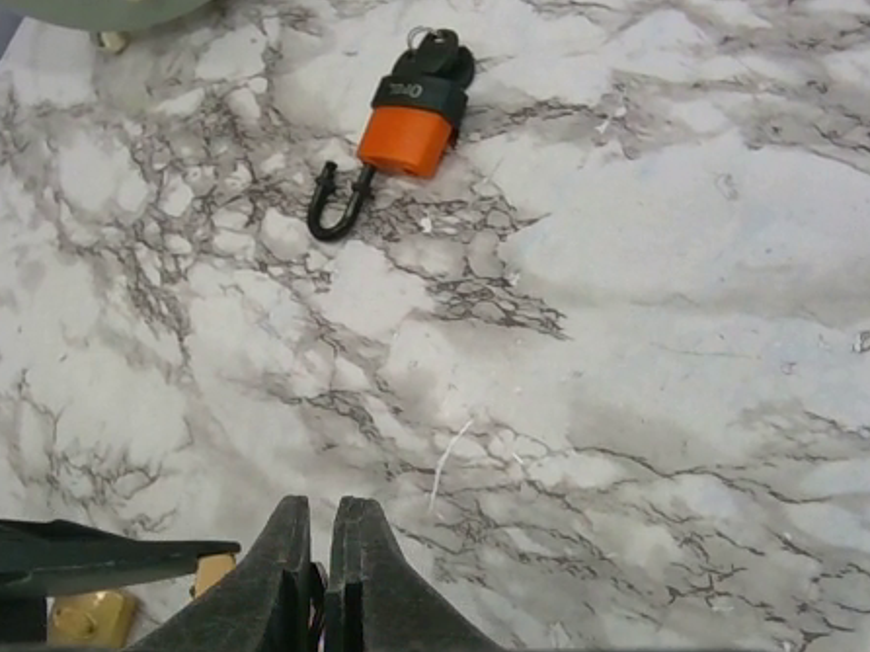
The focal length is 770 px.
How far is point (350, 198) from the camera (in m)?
0.375
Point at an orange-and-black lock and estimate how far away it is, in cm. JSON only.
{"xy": [420, 102], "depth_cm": 35.0}
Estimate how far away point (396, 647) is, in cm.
7.6
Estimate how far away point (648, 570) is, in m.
0.268
